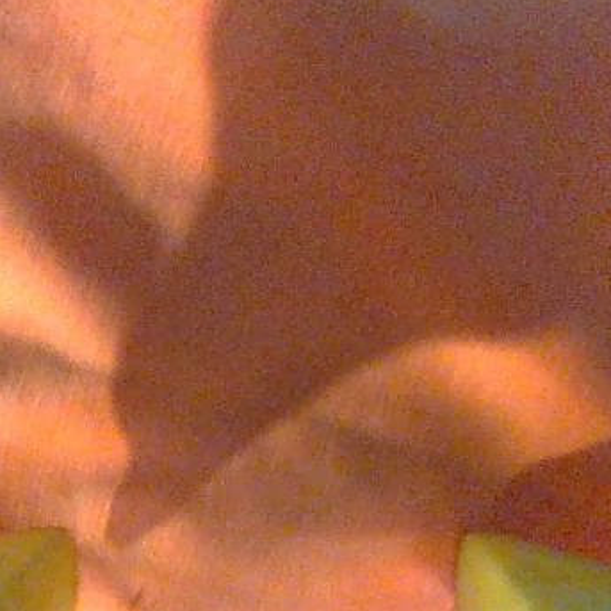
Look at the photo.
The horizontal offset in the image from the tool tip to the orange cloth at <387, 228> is 1.5 cm right.
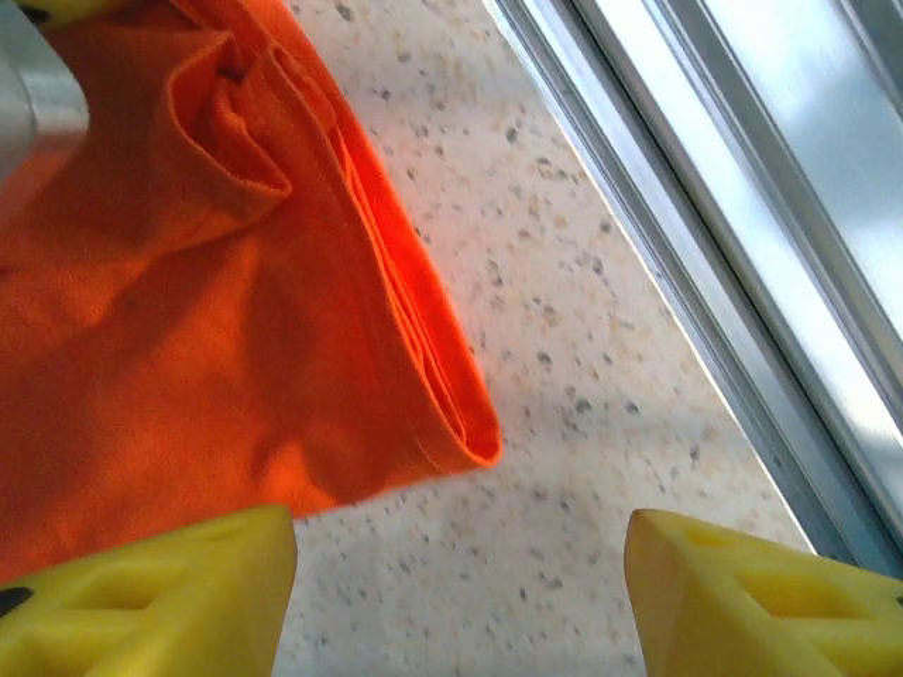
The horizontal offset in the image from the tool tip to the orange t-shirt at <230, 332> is 6.9 cm left.
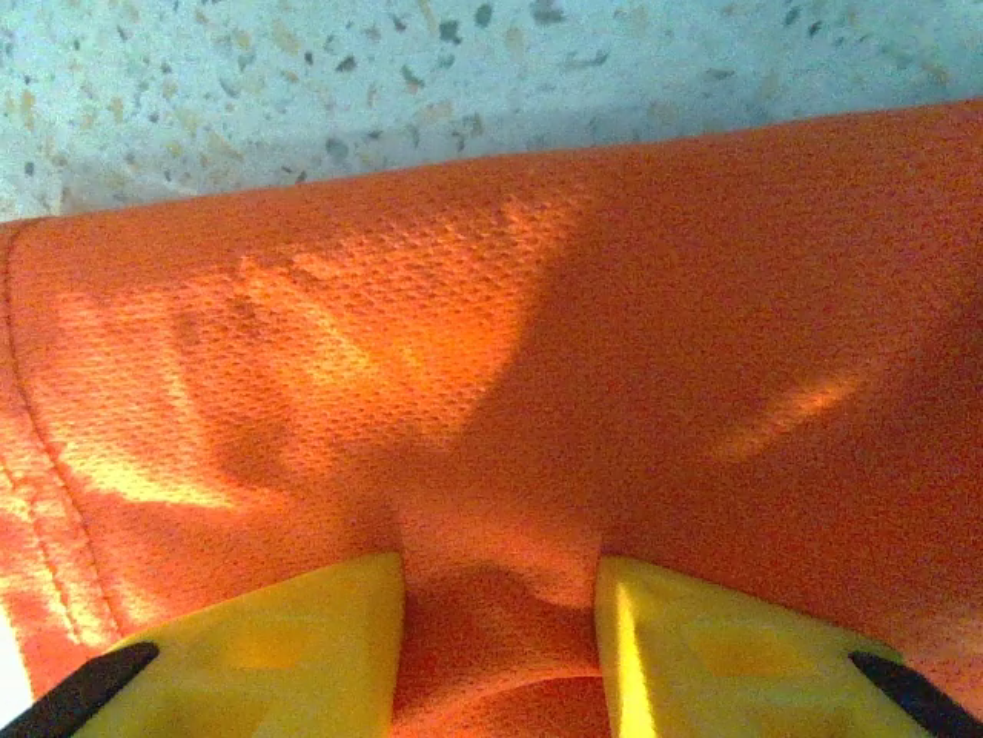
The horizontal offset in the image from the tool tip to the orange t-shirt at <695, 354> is 2.4 cm right.
